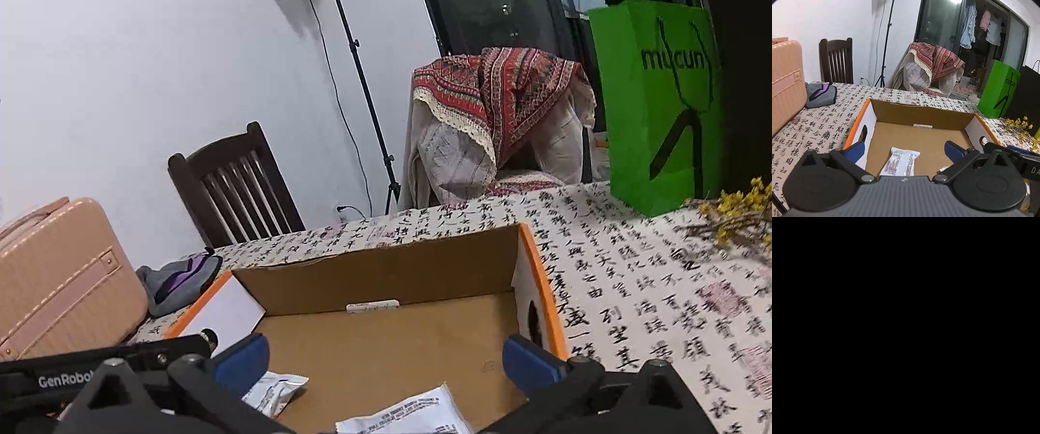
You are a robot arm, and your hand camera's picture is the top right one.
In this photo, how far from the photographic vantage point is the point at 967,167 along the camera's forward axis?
0.069 meters

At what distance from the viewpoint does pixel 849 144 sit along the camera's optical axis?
0.599ft

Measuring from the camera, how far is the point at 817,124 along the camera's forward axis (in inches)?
11.60

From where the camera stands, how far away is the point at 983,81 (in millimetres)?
3144

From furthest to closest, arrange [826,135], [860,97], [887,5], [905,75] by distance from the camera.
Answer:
[887,5], [905,75], [860,97], [826,135]

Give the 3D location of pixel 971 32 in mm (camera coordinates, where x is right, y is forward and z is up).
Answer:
(1343, 1867, 1588)

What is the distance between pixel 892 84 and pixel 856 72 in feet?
1.497

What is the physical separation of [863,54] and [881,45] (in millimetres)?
268

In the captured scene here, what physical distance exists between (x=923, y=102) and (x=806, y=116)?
446 mm

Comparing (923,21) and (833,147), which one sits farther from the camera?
(923,21)

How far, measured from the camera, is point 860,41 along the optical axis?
3.856ft

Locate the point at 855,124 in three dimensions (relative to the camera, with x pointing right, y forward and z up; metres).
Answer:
(-0.094, 0.225, -0.025)

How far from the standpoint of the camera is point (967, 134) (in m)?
0.369

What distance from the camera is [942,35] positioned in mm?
1607

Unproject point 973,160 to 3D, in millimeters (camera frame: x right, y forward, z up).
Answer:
(50, 76, -36)

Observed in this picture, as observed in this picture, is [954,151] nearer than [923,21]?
Yes

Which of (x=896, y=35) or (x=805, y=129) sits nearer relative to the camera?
(x=805, y=129)

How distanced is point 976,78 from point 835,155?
3989 millimetres

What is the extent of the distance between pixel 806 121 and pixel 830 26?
0.663 metres

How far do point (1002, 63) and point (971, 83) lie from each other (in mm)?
3381

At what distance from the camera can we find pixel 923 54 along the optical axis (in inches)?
40.48

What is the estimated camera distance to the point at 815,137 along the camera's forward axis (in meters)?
0.254

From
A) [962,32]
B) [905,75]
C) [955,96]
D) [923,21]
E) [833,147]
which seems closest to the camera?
[833,147]
